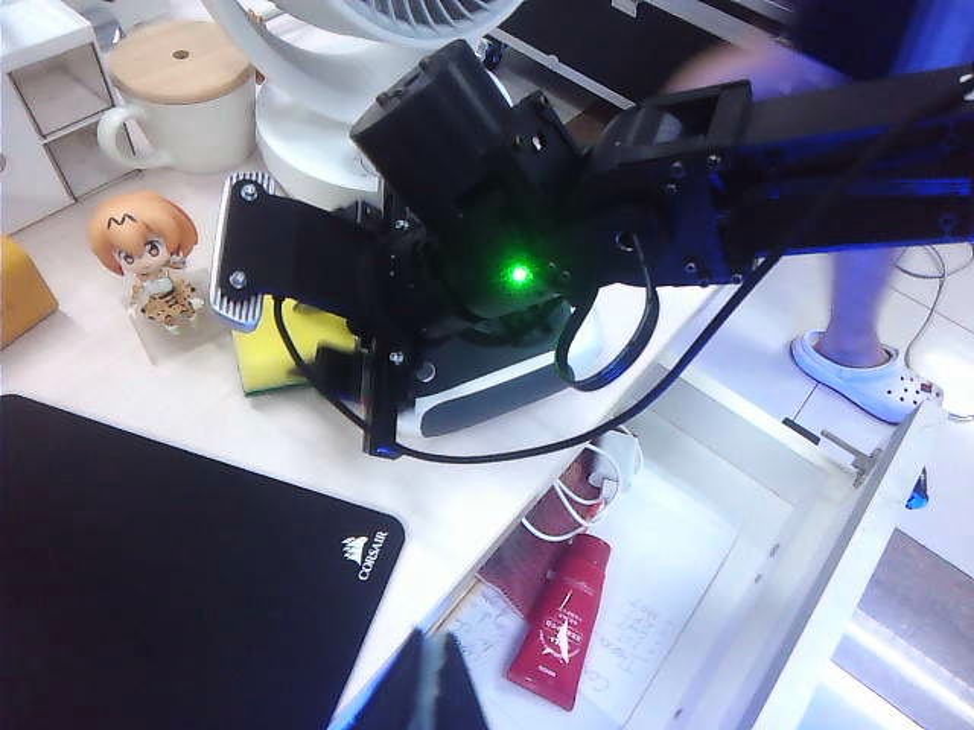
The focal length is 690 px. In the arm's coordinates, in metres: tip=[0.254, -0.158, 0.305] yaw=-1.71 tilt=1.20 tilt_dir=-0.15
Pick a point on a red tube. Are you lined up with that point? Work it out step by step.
Red tube: pixel (545, 668)
Going straight down, the gripper lands: below the picture
Gap right in the picture ≈ 0.058 m
Gap up in the picture ≈ 0.121 m
Picture right, in the arm's axes = (cos(yaw), sin(yaw)) = (cos(-1.71), sin(-1.71)) = (-0.139, -0.990)
Picture up, in the arm's axes = (-sin(yaw), cos(yaw)) = (0.990, -0.139)
Move = gap right × picture right + gap up × picture up = 0.058 × (-0.139, -0.990) + 0.121 × (0.990, -0.139) = (0.112, -0.074) m
Target = tip + move = (0.254, -0.158) + (0.112, -0.074) = (0.366, -0.232) m
Length of the move = √(0.112² + (-0.074)²) = 0.134 m
Lined up (within 0.02 m)? 0.134 ≥ 0.02, so no
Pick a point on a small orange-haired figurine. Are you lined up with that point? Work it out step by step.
Small orange-haired figurine: pixel (140, 234)
Going straight down, the gripper lands: below the picture
Gap right in the picture ≈ -0.195 m
Gap up in the picture ≈ 0.281 m
Picture right, in the arm's axes = (cos(yaw), sin(yaw)) = (cos(-1.71), sin(-1.71)) = (-0.139, -0.990)
Picture up, in the arm's axes = (-sin(yaw), cos(yaw)) = (0.990, -0.139)
Move = gap right × picture right + gap up × picture up = -0.195 × (-0.139, -0.990) + 0.281 × (0.990, -0.139) = (0.305, 0.154) m
Target = tip + move = (0.254, -0.158) + (0.305, 0.154) = (0.559, -0.004) m
Length of the move = √(0.305² + 0.154²) = 0.342 m
Lined up (within 0.02 m)? 0.342 ≥ 0.02, so no
